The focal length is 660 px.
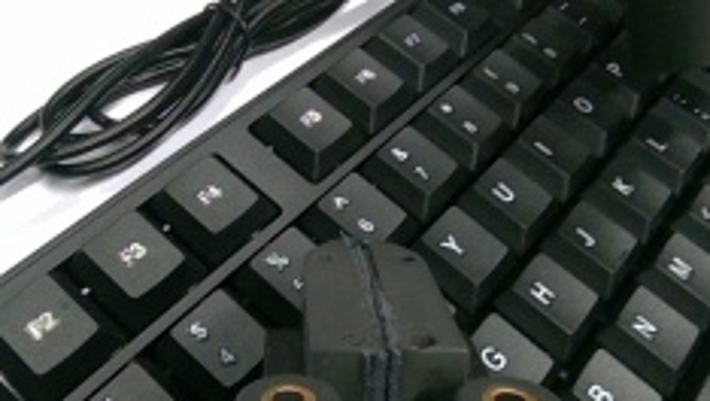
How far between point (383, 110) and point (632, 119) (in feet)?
0.217

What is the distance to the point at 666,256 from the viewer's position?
143 millimetres

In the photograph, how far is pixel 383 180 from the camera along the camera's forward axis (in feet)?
0.457

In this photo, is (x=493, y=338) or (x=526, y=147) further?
(x=526, y=147)

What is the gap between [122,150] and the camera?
5.64 inches

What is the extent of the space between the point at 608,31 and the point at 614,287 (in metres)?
0.080

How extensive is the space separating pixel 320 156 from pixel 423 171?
0.071 ft

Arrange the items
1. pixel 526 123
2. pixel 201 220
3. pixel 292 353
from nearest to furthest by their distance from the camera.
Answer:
pixel 292 353, pixel 201 220, pixel 526 123

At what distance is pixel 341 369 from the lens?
0.075 metres

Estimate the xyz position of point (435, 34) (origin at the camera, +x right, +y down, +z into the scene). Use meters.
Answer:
(0.019, -0.040, 0.168)

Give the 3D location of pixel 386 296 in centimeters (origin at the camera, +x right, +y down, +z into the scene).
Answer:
(0.4, 1.3, 8.8)

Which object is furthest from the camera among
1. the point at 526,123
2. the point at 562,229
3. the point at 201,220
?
the point at 526,123

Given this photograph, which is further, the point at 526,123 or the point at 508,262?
the point at 526,123

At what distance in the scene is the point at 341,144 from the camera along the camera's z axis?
139mm

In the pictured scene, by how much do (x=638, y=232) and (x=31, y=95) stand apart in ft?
0.468

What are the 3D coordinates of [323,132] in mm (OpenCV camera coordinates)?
(-7, -14, 138)

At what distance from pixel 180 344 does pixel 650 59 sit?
0.121 metres

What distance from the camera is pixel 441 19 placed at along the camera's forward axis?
17.0 centimetres

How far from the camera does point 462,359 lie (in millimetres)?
77

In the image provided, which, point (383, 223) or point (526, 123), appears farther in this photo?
point (526, 123)

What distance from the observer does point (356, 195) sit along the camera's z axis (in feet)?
0.432

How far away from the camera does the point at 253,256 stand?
12.2 cm

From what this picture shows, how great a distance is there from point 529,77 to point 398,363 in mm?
108
